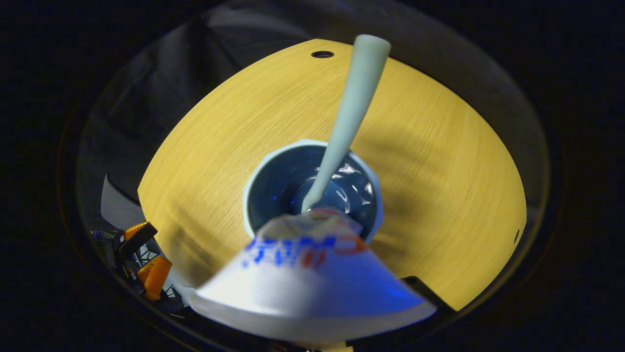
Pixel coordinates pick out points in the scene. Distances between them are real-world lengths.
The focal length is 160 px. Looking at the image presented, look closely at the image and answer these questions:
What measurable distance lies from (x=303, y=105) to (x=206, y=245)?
0.938 ft

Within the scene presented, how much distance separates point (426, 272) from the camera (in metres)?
0.148

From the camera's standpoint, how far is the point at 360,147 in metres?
0.194

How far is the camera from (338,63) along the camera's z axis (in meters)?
0.242

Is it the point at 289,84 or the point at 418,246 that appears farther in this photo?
the point at 289,84

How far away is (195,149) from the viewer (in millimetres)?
214

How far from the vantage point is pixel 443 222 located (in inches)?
6.28

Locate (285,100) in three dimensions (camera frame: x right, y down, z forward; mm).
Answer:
(-44, -146, 222)

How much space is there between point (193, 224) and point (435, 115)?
469 millimetres

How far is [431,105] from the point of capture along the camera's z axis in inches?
7.95

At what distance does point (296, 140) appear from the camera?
20.2 centimetres

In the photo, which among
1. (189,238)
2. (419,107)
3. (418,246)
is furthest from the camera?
(419,107)

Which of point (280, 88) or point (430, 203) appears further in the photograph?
point (280, 88)

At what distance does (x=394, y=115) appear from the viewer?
0.202 meters

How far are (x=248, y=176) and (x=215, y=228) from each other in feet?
0.328

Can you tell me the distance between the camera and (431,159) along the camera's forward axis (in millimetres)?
181

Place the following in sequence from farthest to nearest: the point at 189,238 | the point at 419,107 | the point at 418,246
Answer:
1. the point at 419,107
2. the point at 189,238
3. the point at 418,246

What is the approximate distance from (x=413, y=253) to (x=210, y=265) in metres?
0.300

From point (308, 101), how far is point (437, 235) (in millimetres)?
299

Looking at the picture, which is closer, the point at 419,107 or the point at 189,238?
the point at 189,238

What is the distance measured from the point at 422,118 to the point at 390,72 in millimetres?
152

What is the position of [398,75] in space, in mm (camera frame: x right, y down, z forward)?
(187, -260, 226)

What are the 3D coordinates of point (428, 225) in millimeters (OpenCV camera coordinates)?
(158, 70, 163)
